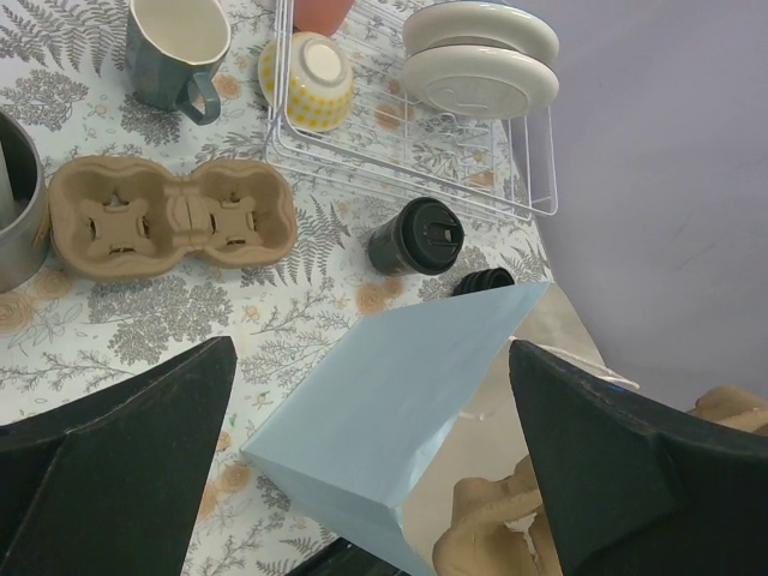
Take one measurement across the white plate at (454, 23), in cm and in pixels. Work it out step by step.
Real size ≈ 18.5 cm
Opposite edges: (405, 24), (557, 37)
Size in the image = sqrt((557 - 405)^2 + (37 - 24)^2) = 153 px
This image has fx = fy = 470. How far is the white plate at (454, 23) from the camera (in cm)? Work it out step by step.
Distance = focal length * real size / size in the image = 470 * 18.5 / 153 = 56.8 cm
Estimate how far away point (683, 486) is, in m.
0.066
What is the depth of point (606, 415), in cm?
8.7
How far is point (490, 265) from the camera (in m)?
0.725
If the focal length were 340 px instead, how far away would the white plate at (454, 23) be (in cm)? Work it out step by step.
Distance = focal length * real size / size in the image = 340 * 18.5 / 153 = 41.1 cm
